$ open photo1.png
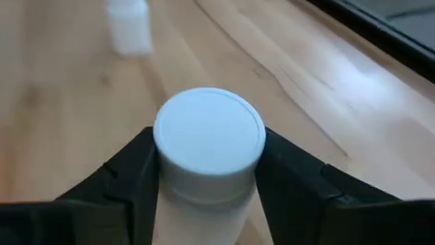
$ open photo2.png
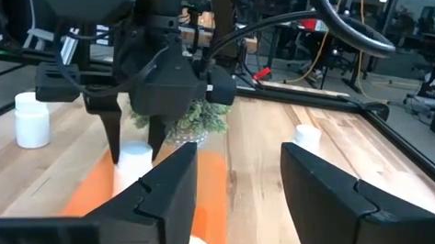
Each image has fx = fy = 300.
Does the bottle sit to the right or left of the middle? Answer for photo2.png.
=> left
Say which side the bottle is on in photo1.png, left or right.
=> left
